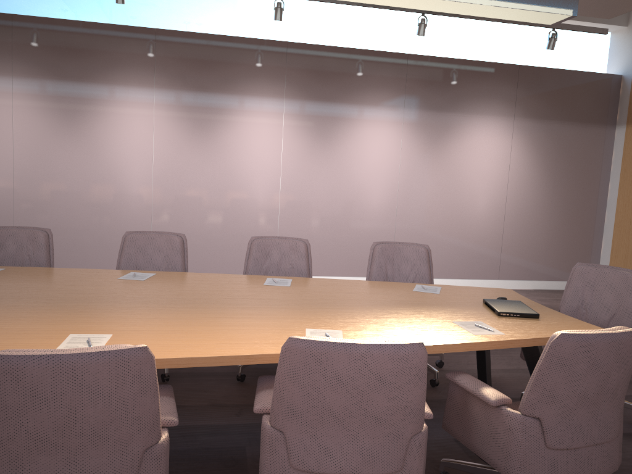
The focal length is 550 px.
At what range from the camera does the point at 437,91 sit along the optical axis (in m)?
7.12

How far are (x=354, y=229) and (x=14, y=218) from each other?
4.10 metres

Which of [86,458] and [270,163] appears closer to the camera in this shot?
[86,458]

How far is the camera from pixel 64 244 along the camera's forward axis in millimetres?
6541

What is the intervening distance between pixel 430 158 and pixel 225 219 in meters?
2.79

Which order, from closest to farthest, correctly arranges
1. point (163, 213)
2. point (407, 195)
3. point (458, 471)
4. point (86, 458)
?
point (86, 458) < point (458, 471) < point (163, 213) < point (407, 195)

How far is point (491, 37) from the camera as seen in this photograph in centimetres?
750

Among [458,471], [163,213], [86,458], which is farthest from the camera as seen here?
[163,213]

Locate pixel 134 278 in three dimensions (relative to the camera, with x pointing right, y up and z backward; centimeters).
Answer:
(-115, -26, -345)

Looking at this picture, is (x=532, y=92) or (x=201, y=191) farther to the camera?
(x=532, y=92)

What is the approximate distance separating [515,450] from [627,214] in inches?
251

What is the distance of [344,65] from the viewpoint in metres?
6.86

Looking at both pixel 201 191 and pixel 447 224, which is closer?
pixel 201 191

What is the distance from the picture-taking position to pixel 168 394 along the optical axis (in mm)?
2053

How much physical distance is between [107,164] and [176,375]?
11.7 feet

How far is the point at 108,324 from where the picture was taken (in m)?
2.45

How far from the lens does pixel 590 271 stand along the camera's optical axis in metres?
3.76

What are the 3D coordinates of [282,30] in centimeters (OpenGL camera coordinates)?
(-43, 264, -699)

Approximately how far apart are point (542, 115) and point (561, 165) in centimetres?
75

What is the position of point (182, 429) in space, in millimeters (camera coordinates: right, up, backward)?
(-753, -1083, -3084)

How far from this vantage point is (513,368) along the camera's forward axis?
14.5 feet

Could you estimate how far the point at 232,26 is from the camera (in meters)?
6.88

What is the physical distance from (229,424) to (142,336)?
3.63 ft
